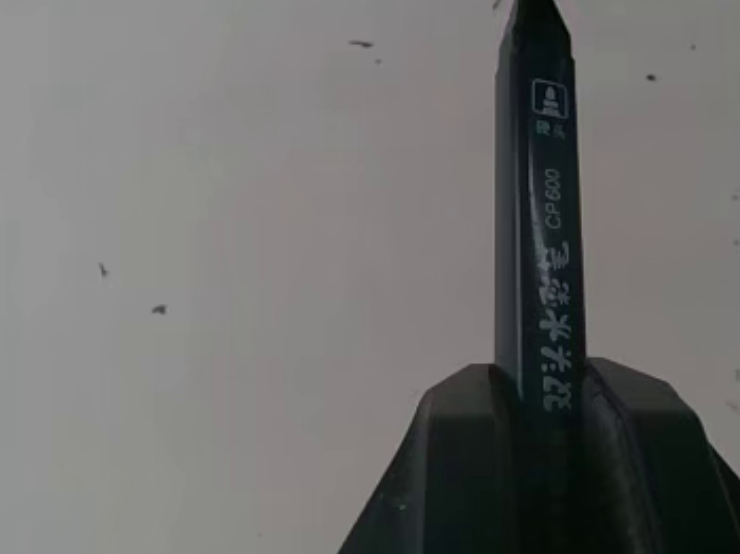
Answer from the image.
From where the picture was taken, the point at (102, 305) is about 7.5 in away.
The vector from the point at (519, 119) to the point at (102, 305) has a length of 4.7 in.
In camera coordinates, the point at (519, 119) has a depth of 4.1 in.
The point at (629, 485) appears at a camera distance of 2.7 in.
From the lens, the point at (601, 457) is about 3.0 in away.
